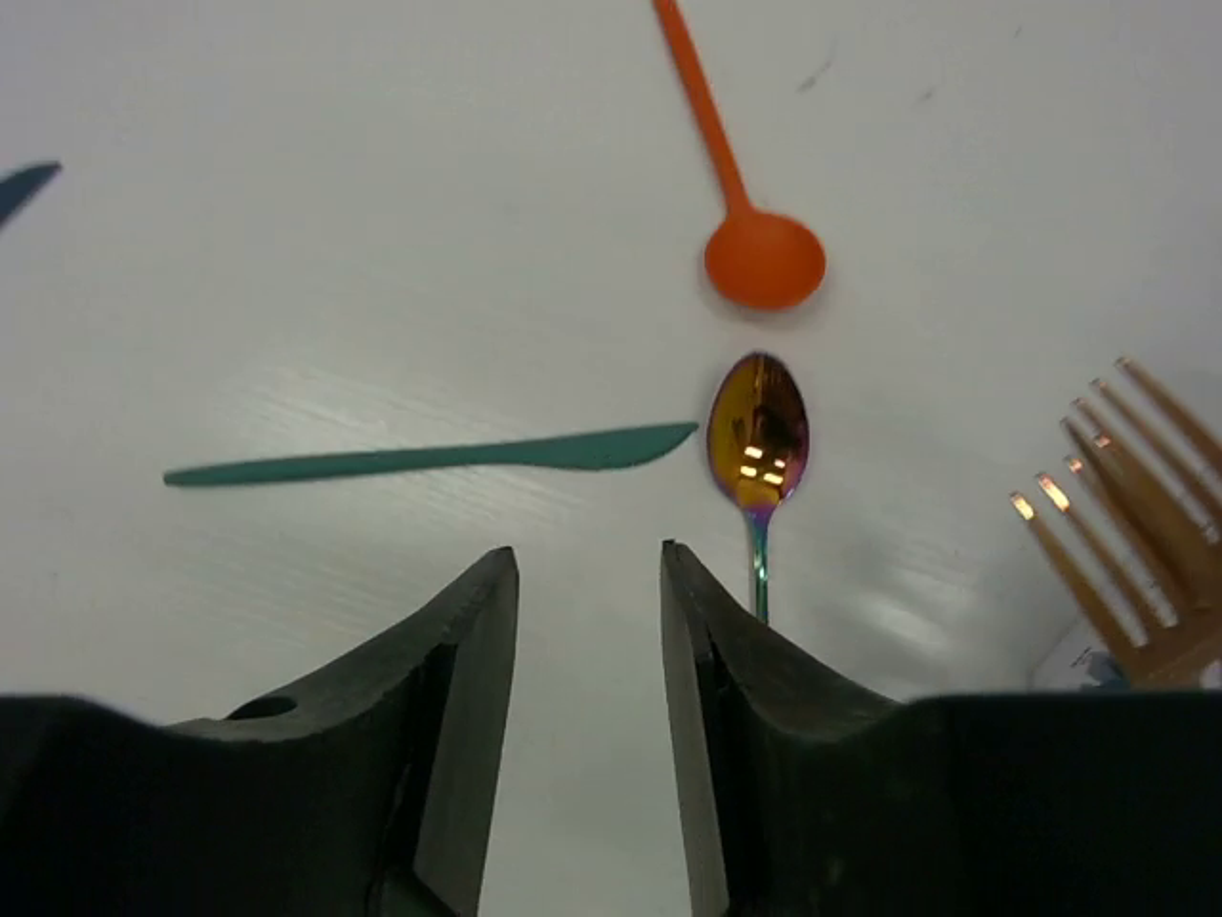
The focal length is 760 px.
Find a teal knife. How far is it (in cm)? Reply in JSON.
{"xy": [608, 449], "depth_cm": 26.5}
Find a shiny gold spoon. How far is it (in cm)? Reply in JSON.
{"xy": [757, 421], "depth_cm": 24.8}
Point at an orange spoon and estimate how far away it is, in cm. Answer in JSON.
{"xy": [766, 262], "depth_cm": 26.1}
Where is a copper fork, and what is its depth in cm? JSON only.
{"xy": [1165, 511], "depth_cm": 12.9}
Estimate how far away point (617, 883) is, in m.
0.245
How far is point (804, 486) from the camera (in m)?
0.262
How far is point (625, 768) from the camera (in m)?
0.250
